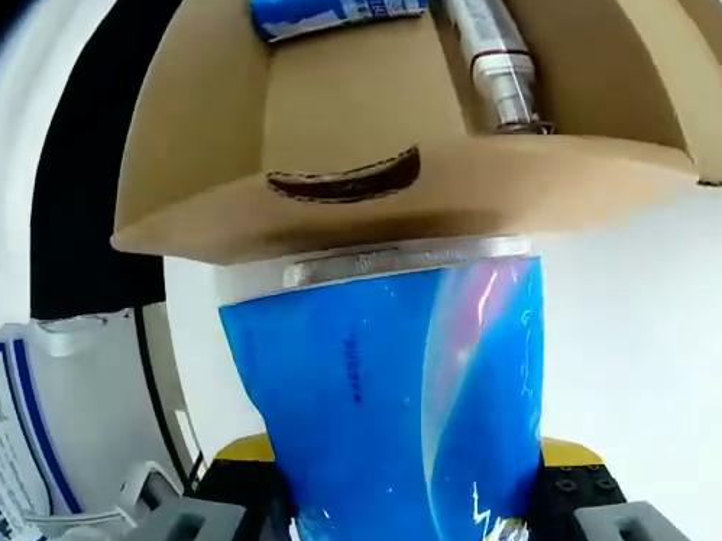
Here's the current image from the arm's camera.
As the crow flies, the box @ <346, 123> to the blue soft pack @ <397, 427> is 14.1 centimetres.
The spot at <546, 110> and the spot at <295, 68> are 14.4 centimetres apart.
The actual distance between the spot at <479, 201> and the spot at <580, 94> is close to 6.2 centimetres.
The camera is separated from the box @ <346, 123> by 14.6 centimetres.
Measured from the camera, the spot at <457, 80> is 13.0 centimetres away.
The spot at <546, 110> lies at roughly 9.9 centimetres from the camera.
The distance between the lens and the spot at <295, 68> is 15.7 centimetres.
